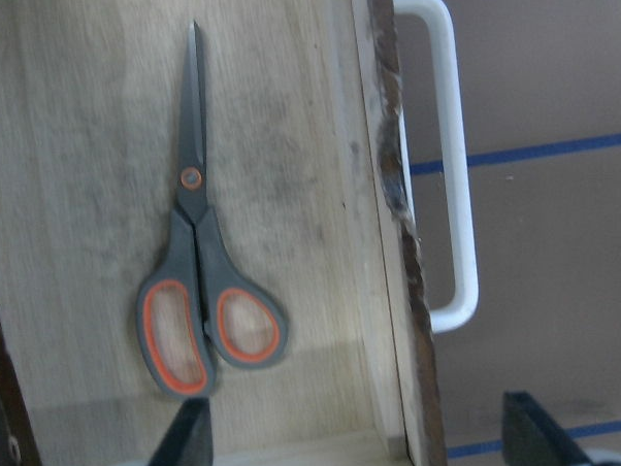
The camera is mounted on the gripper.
**Question:** Do you think the surface at (68, 38) or the surface at (541, 214) is closer to the camera?
**Answer:** That would be the surface at (68, 38).

**Question:** quick check: the surface at (544, 133) or the surface at (44, 314) closer to cam?
**Answer:** The surface at (44, 314) is the nearer one.

**Question:** In the actual world, the surface at (68, 38) is how far from the surface at (541, 214), in centimeters?
**Answer:** About 34.8 cm.

**Question:** The surface at (11, 159) — depth, in centimeters?
**Answer:** 24.7 cm.

**Question:** The surface at (463, 178) closer than 18 cm to the lens? Yes or no?
**Answer:** No

**Question:** the depth at the surface at (41, 380), in centimeters?
**Answer:** 26.0 cm from the camera.

**Question:** Could you tell me how far apart the surface at (463, 178) and the surface at (41, 380) really are, in centimeters?
**Answer:** About 24.6 cm apart.

**Question:** Report the point-to-point distance between the surface at (44, 314) and the surface at (544, 133). (Unit: centimeters)
**Answer:** About 36.8 cm apart.

